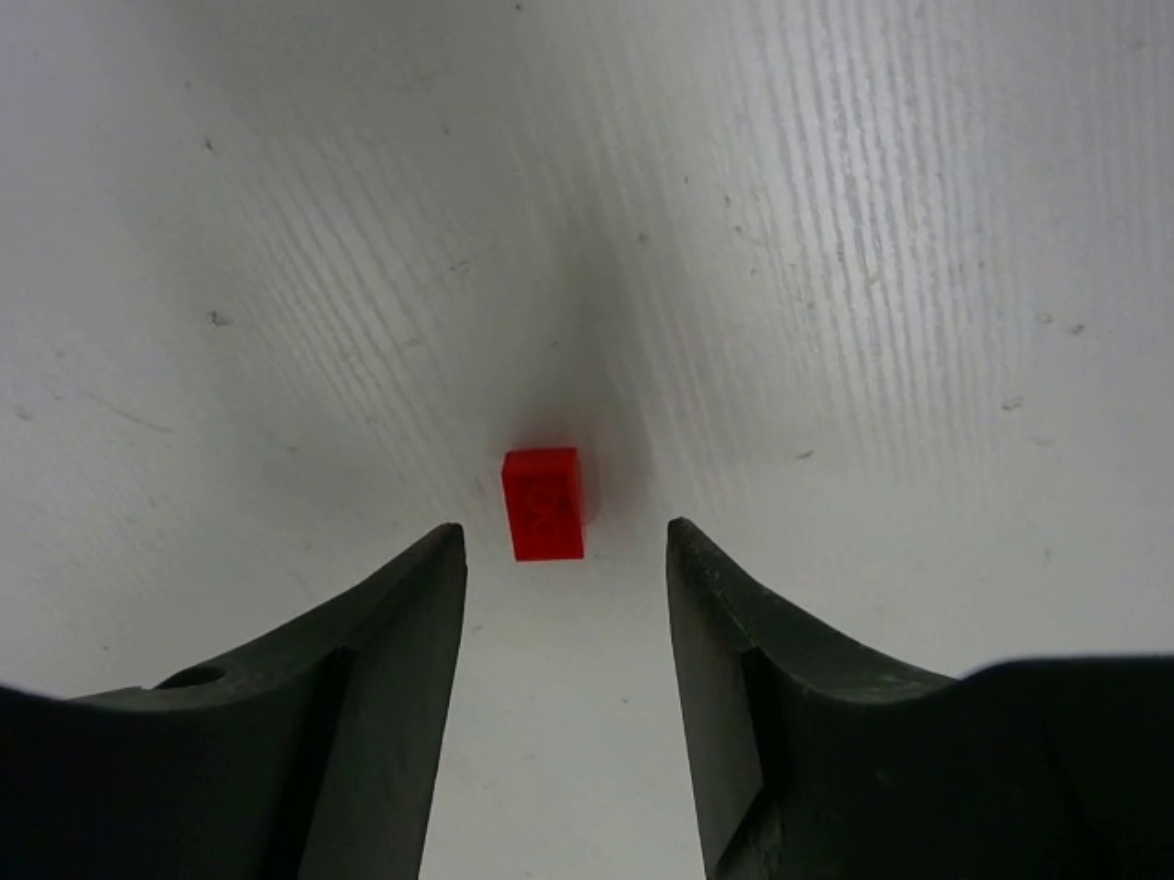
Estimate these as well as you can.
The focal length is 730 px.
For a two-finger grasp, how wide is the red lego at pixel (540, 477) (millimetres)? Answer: 16
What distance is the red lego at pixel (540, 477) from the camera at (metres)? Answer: 0.16
